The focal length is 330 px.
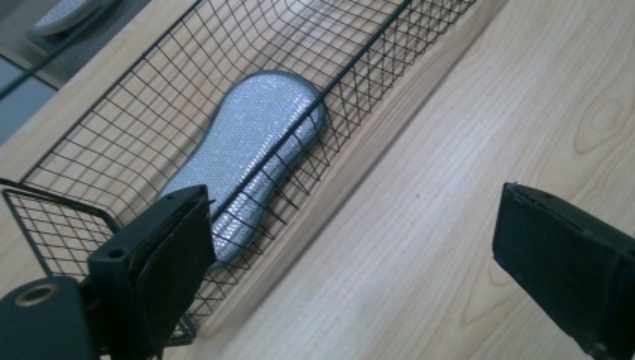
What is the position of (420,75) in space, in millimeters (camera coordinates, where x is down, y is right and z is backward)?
(-81, 79, -251)

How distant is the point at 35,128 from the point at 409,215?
433 mm

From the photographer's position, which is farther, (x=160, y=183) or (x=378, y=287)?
(x=160, y=183)

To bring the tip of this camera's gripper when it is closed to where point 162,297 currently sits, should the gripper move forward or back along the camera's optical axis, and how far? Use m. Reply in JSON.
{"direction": "back", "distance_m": 0.047}

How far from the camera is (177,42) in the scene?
0.334 m

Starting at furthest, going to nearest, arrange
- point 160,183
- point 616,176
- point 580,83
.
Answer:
point 160,183, point 580,83, point 616,176

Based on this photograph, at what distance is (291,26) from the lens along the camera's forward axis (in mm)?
312

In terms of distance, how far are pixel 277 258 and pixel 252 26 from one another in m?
0.235

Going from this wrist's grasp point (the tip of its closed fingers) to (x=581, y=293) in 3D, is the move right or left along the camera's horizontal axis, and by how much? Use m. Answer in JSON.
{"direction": "right", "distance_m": 0.045}

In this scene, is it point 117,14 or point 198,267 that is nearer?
point 198,267

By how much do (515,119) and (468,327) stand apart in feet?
0.452

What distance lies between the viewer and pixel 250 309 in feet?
0.727

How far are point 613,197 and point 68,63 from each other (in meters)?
1.942

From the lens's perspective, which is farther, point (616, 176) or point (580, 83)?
point (580, 83)

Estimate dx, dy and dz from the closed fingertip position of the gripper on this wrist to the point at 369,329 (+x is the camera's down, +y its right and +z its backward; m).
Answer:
(0.083, 0.022, -0.083)

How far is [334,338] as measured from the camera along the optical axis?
20.0cm

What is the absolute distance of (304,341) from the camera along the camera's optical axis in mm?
204

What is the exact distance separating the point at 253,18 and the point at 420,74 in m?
0.185

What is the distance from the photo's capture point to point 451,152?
222mm

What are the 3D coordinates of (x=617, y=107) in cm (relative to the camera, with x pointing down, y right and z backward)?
(-4.6, 18.7, -20.2)

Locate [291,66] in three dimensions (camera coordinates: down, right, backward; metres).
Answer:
(-0.102, -0.024, -0.292)

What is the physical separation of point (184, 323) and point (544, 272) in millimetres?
220

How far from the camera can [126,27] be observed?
1.298 ft

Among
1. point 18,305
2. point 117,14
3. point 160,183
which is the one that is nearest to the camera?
point 18,305

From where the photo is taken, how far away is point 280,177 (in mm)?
241

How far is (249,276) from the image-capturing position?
0.756 ft

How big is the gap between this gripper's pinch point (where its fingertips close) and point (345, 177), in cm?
12.5
